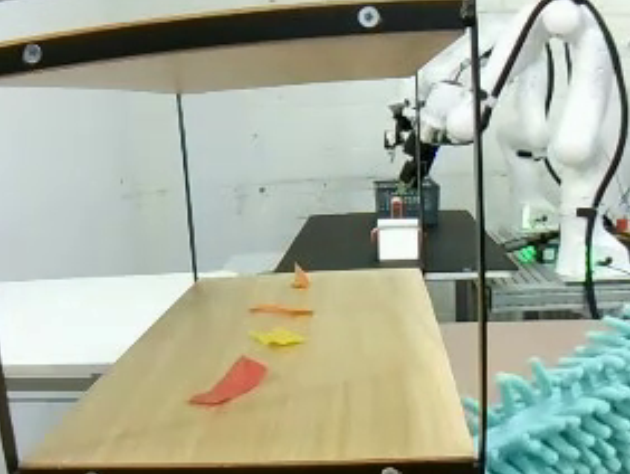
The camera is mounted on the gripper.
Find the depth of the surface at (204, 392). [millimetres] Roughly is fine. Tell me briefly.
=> Approximately 402 mm.
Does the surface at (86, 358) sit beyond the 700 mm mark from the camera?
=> Yes.
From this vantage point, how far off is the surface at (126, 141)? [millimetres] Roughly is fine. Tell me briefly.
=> 3328 mm, roughly.
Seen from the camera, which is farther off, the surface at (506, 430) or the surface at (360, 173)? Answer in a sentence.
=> It's the surface at (360, 173).
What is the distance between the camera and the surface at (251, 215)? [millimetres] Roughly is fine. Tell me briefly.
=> Estimated at 3605 mm.
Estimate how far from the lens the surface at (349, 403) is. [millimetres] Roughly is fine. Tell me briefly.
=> 378 mm or so.
